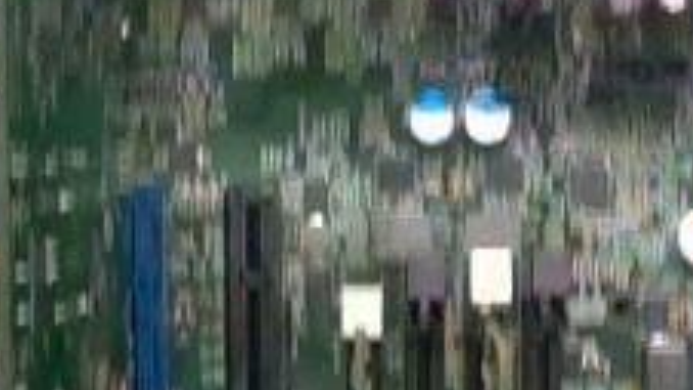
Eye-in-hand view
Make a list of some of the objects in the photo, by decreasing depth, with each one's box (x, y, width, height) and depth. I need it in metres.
blue and white capacitor: [405, 86, 52, 64], 0.202 m
blue and white capacitor: [463, 86, 49, 61], 0.201 m

